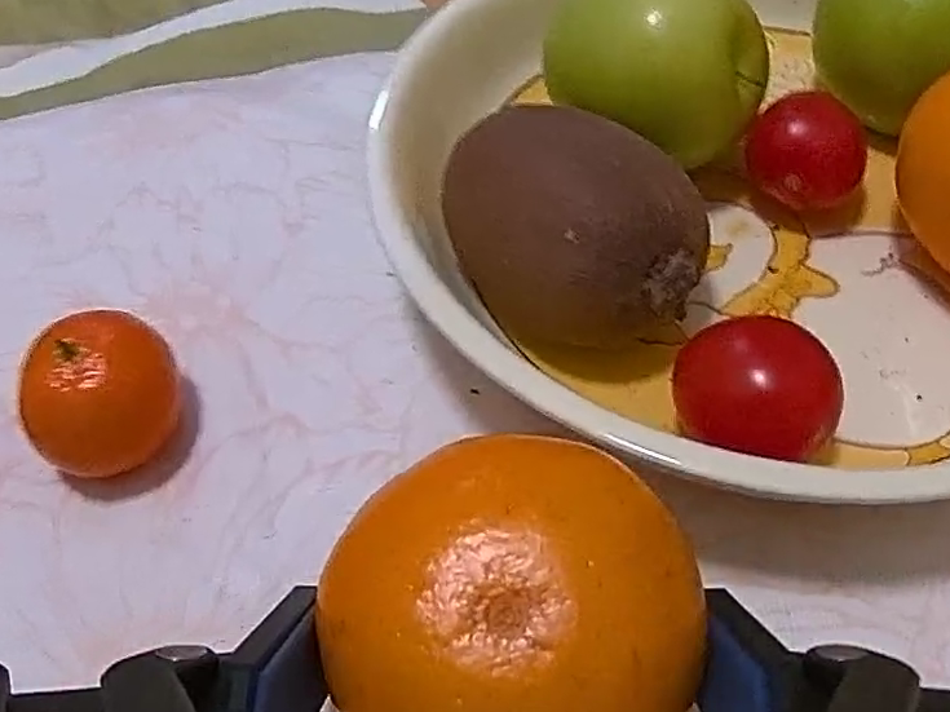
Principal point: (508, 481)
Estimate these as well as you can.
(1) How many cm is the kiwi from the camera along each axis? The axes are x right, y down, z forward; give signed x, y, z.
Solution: (1.5, -2.9, 18.5)
